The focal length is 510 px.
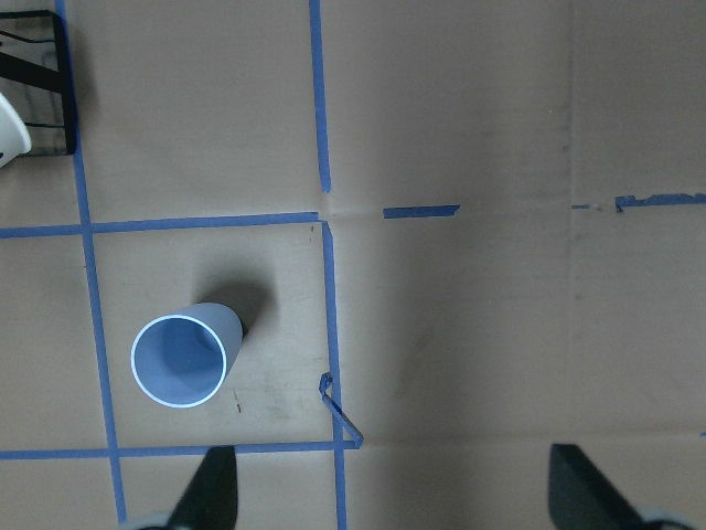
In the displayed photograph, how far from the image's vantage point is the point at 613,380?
516 millimetres

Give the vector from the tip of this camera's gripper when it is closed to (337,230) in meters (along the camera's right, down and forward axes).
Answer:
(-0.032, -0.092, 0.341)

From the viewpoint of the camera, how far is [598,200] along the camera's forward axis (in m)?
0.490

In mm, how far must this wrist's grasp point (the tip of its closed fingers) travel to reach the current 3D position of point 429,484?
422

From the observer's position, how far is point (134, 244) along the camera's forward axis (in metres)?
0.509

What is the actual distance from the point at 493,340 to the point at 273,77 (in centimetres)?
33.4

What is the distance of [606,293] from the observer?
503mm

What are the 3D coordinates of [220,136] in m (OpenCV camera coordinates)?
(-0.133, -0.123, 0.491)

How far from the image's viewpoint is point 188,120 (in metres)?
0.490

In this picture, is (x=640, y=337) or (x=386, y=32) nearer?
(x=386, y=32)

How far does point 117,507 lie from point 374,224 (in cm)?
41.4

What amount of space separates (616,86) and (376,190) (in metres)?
0.242

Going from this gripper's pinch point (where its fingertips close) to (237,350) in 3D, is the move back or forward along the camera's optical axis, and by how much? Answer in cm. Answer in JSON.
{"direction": "forward", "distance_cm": 32.0}

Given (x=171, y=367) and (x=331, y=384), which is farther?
(x=331, y=384)

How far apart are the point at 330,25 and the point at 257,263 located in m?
0.235

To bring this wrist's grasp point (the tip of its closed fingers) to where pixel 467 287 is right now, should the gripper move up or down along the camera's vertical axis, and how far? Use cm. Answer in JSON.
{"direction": "up", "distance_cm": 3.5}

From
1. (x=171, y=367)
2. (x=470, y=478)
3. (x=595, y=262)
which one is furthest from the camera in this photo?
(x=470, y=478)

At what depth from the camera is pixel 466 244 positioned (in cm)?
50.0

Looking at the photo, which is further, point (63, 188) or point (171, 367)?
point (63, 188)

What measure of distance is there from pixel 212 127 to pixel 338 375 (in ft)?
0.904

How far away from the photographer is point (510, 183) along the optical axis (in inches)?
19.29

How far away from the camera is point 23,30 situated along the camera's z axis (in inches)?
18.74

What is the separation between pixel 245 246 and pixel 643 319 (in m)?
0.402

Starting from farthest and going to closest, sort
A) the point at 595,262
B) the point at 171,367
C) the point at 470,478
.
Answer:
the point at 470,478
the point at 595,262
the point at 171,367

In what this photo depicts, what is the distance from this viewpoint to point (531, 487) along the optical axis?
0.537 m

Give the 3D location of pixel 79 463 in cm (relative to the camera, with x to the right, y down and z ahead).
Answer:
(-29.8, 21.4, 54.6)

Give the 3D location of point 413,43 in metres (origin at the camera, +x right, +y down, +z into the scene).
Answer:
(0.051, -0.205, 0.473)
